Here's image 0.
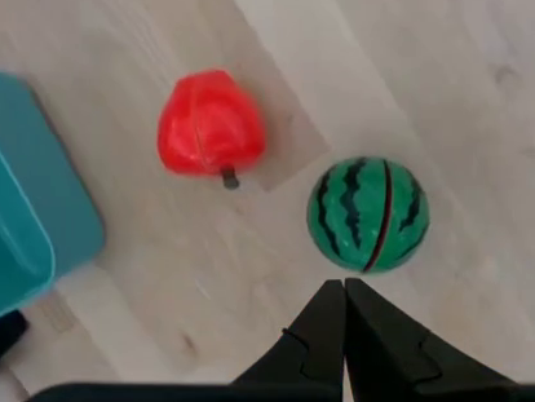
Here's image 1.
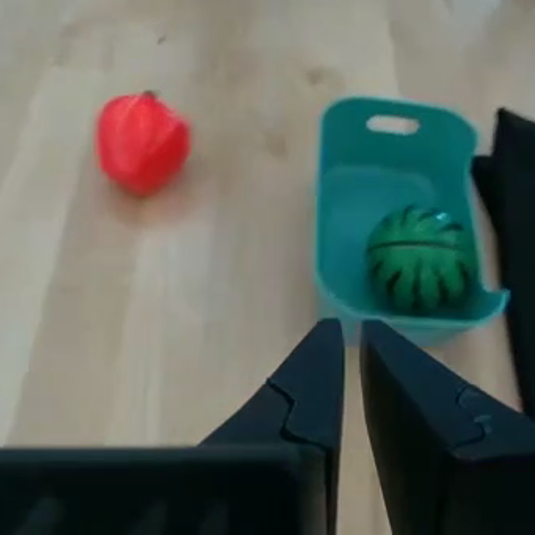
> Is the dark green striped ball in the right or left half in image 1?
right
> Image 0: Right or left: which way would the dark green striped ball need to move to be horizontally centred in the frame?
left
